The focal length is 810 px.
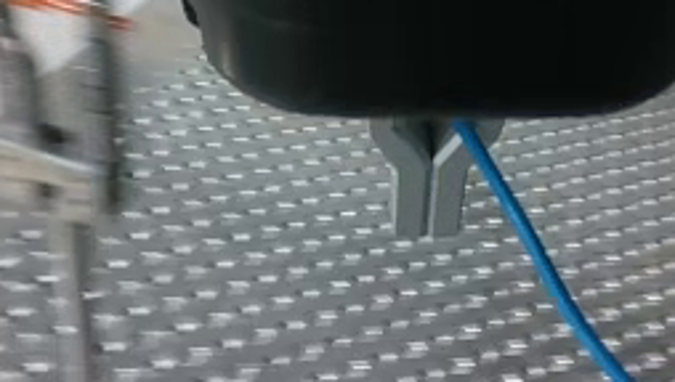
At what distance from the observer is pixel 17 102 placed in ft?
0.661

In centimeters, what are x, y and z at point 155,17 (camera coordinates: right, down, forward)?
(-11.7, -11.3, 52.3)

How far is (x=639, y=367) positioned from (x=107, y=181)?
0.820ft

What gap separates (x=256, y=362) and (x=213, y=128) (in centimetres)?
15.8

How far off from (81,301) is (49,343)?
7.6cm

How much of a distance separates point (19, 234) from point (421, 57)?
30.9 cm

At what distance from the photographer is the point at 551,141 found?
0.482m

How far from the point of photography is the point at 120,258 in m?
0.354

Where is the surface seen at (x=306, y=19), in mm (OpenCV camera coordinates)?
(-3, -18, 85)

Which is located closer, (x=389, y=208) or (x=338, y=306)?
(x=338, y=306)

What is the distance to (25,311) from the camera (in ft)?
1.072

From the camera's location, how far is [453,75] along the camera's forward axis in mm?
90

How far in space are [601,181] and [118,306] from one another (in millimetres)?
276

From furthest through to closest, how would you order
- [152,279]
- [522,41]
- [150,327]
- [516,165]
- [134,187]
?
[516,165] → [134,187] → [152,279] → [150,327] → [522,41]

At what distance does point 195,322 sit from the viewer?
0.334 metres

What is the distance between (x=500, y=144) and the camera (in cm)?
47.2

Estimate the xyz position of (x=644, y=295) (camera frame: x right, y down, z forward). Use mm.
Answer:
(149, 51, 390)

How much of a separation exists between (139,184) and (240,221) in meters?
0.053

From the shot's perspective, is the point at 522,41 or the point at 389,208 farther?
the point at 389,208

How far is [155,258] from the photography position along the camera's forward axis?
0.360 meters

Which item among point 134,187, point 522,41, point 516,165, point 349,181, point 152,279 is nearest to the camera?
point 522,41

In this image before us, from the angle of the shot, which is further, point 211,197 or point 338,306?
point 211,197

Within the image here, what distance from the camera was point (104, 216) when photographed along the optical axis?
0.713 feet
